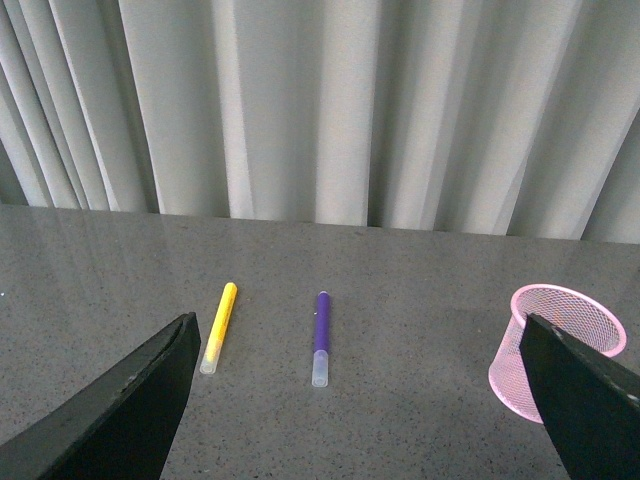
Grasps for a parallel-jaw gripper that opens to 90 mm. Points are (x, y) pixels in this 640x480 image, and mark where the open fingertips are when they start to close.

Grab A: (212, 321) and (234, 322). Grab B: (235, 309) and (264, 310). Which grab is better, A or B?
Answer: A

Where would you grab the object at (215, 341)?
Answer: [[208, 321], [238, 322]]

